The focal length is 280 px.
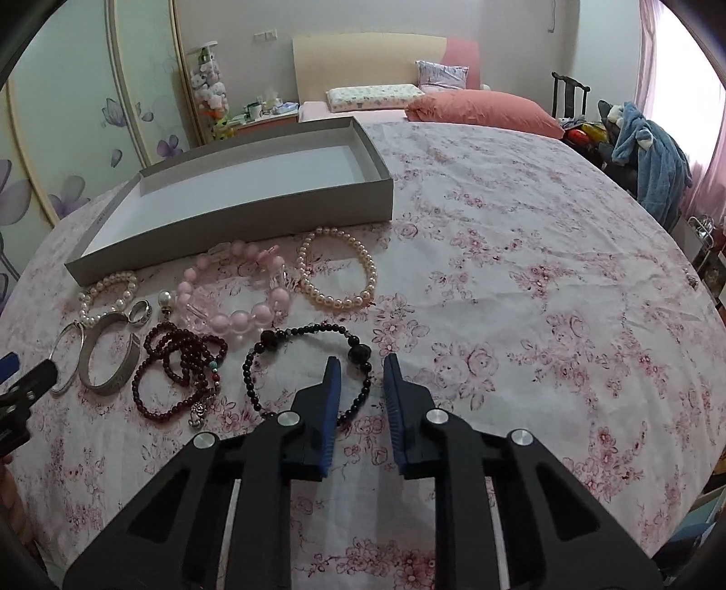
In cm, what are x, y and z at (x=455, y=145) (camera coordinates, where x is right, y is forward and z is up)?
(12.4, 32.3, 20.0)

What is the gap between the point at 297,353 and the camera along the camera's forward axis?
136 mm

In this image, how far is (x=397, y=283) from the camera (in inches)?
6.45

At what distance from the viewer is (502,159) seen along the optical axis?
0.293 m

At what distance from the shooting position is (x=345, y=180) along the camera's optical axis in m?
0.249

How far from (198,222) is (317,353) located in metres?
0.127

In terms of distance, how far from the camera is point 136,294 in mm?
169

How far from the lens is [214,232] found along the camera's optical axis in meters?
0.179

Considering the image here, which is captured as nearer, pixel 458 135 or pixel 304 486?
pixel 304 486

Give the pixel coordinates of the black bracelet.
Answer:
(309,359)

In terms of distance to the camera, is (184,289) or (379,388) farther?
(184,289)

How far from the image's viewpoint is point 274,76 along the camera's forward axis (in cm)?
157.3

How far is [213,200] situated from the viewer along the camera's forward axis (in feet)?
0.810

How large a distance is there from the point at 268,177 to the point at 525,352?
27.8cm

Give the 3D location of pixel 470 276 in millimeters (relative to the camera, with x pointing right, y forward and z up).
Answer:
(67, 165, 11)

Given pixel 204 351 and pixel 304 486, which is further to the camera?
pixel 204 351

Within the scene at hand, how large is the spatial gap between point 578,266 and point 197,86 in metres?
2.325

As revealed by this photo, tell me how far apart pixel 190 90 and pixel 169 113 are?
0.312m
